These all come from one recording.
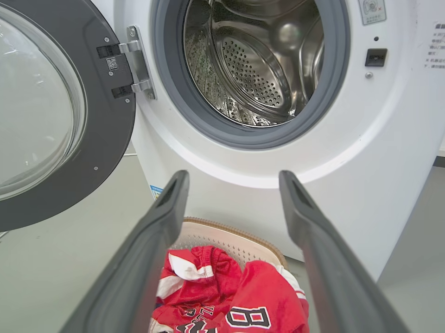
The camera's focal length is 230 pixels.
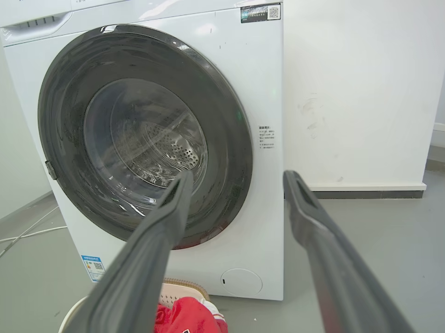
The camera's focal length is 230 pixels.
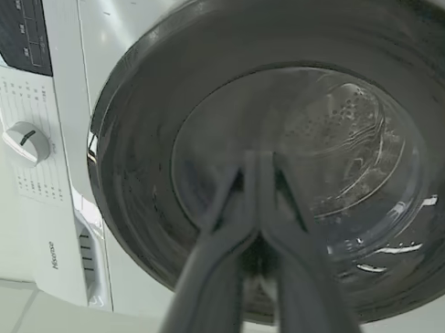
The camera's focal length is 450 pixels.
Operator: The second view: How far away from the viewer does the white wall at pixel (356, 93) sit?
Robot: Roughly 90.4 cm
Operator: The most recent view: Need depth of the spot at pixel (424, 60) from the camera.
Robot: Roughly 39.9 cm
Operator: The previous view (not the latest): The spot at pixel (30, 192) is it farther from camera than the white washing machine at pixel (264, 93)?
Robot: Yep
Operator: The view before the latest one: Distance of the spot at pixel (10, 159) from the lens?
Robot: Roughly 117.1 cm
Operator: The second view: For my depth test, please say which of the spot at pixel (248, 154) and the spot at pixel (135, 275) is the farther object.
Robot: The spot at pixel (248, 154)
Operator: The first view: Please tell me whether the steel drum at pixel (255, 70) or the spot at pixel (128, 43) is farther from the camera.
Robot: The steel drum at pixel (255, 70)
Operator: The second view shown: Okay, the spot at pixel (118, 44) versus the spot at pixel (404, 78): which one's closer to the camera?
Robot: The spot at pixel (118, 44)
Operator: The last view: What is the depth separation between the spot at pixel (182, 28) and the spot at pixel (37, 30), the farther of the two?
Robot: Roughly 7.9 cm
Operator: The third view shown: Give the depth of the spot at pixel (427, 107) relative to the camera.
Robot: Roughly 43.9 cm
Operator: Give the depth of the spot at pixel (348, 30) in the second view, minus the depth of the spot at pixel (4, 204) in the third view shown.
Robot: -52.4 cm
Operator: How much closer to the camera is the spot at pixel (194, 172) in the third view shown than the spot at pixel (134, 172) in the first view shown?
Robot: 48.2 cm
